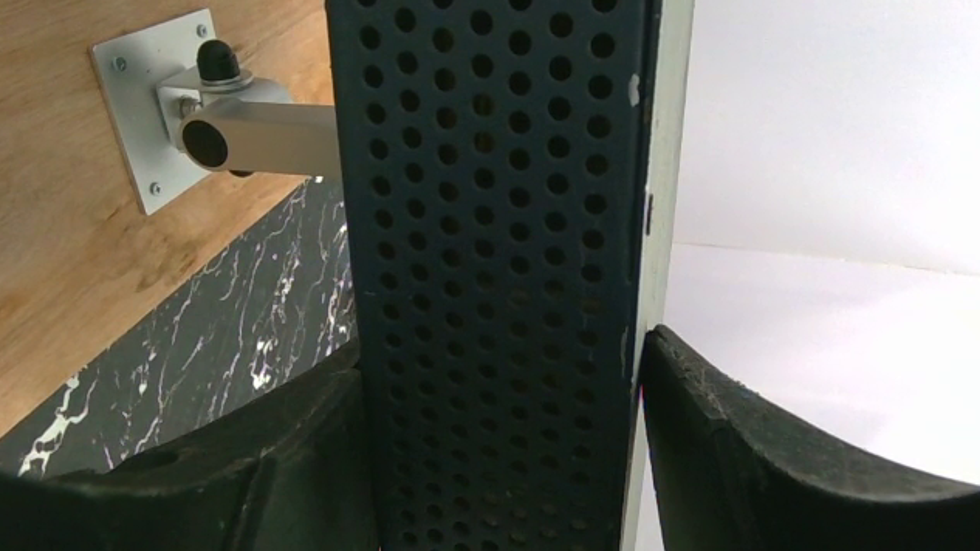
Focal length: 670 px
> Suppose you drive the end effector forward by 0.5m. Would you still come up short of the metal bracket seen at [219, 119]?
no
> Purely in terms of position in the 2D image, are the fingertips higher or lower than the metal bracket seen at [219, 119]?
lower
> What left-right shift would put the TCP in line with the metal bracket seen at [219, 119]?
left 16.3cm
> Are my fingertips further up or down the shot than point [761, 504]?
up
